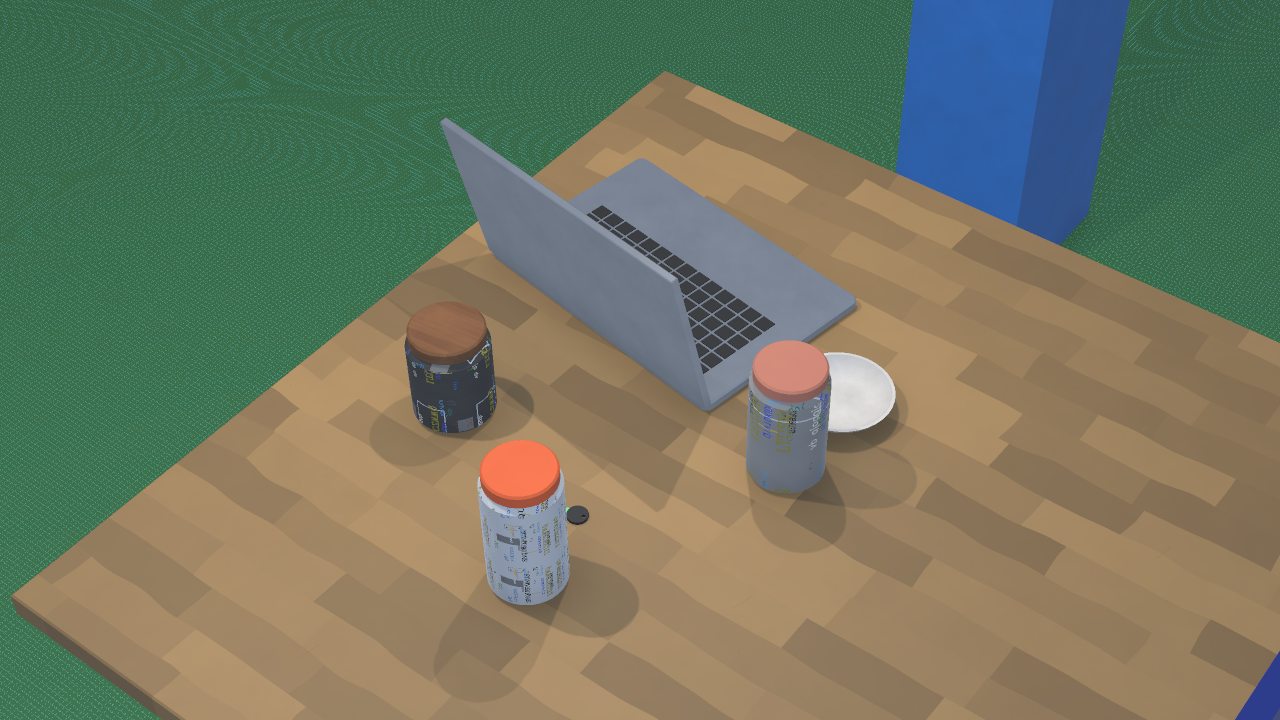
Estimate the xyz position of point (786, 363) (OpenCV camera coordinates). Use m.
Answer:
(0.134, 0.003, 1.772)

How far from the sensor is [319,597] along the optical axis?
1763mm

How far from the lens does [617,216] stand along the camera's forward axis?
2.12 meters

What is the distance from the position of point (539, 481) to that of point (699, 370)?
0.27 metres

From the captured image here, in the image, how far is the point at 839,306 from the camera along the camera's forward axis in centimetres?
201.1

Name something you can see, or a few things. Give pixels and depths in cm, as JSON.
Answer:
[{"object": "jar", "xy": [788, 416], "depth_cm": 176.3}]

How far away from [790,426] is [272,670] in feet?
1.68

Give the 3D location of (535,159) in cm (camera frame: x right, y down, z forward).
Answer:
(-19.2, -36.9, 356.5)

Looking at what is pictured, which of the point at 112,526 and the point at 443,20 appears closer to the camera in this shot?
the point at 112,526

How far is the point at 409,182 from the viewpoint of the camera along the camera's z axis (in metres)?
3.52

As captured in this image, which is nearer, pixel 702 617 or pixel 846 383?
pixel 702 617

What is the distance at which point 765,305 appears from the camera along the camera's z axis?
2013 millimetres

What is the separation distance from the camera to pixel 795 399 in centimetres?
175.1

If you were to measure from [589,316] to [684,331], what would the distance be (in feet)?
0.66

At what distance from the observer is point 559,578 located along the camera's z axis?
5.717 feet

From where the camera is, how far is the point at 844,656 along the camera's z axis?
1708mm

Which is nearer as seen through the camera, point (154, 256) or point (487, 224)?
point (487, 224)

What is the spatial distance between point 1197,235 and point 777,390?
6.123 ft
